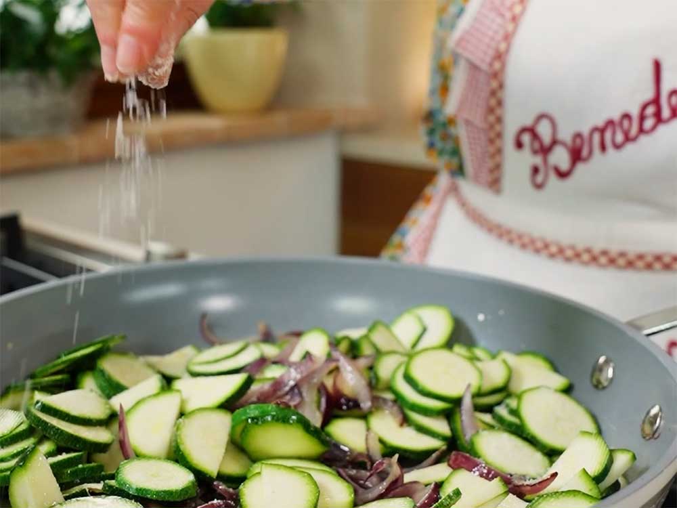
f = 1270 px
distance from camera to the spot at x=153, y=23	50.6 centimeters
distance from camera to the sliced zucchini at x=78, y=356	66.0 centimeters
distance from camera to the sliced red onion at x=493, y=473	57.9 centimeters
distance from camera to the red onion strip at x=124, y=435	60.9 centimeters
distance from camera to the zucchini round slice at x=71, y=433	59.4 centimeters
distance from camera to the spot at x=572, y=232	79.0 centimeters
